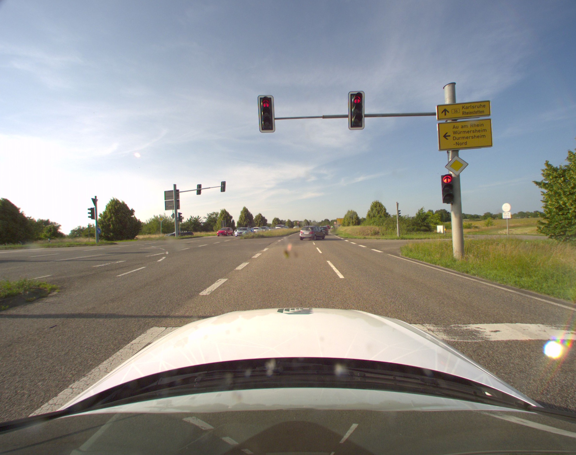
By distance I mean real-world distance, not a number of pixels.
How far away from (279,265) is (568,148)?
1589 centimetres

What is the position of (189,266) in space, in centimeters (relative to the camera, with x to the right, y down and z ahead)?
(-401, 156, 843)

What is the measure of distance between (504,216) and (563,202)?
4704 millimetres

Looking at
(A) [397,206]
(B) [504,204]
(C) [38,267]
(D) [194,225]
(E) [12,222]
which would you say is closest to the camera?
(C) [38,267]

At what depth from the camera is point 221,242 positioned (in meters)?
21.5

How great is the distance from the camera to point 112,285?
5.73 meters

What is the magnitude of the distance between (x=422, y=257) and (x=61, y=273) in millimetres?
14017

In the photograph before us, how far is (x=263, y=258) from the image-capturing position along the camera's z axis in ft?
33.8

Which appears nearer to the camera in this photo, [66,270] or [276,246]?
[66,270]

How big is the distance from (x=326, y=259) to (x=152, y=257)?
8966 mm

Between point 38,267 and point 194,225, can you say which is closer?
point 38,267

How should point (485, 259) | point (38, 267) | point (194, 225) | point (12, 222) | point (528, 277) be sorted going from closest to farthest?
point (528, 277)
point (485, 259)
point (38, 267)
point (12, 222)
point (194, 225)

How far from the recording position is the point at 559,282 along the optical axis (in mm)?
5059

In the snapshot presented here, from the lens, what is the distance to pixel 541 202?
12276mm

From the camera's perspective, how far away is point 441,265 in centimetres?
794

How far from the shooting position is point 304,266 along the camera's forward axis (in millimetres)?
8192

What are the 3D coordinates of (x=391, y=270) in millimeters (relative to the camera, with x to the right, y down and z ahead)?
(3398, 1493, 7351)

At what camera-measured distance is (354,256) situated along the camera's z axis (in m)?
10.6

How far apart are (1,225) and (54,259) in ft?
124

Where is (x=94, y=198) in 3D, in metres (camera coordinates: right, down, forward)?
(-19.21, -2.62, 20.92)

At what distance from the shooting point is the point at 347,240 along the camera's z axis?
871 inches

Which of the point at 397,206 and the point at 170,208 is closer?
the point at 397,206

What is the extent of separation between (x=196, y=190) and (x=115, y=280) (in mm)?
24539
